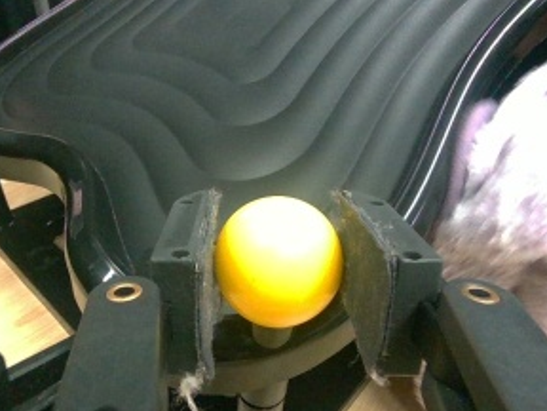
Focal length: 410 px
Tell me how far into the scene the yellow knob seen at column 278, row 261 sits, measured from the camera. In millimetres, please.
79 millimetres.
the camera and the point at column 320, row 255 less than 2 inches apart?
No.
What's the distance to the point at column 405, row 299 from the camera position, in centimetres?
7 centimetres.
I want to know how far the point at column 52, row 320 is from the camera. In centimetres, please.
23 centimetres.
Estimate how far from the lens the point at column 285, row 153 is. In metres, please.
0.17 metres.
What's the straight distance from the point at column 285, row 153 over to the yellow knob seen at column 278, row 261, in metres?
0.10 metres.
